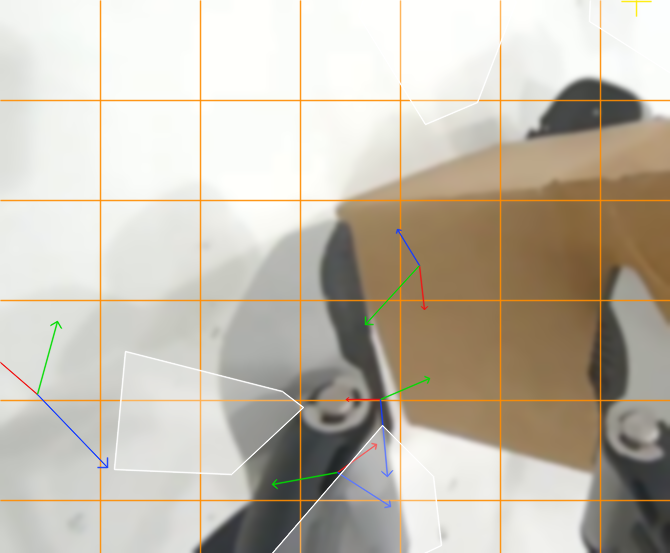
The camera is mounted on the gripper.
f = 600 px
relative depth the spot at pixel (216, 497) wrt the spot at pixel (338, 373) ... 7.3 centimetres
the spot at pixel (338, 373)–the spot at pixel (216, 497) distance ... 9.1 centimetres
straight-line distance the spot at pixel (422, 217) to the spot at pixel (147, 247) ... 6.6 centimetres
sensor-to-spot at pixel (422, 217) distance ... 15.6 centimetres
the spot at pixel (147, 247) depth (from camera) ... 15.8 centimetres
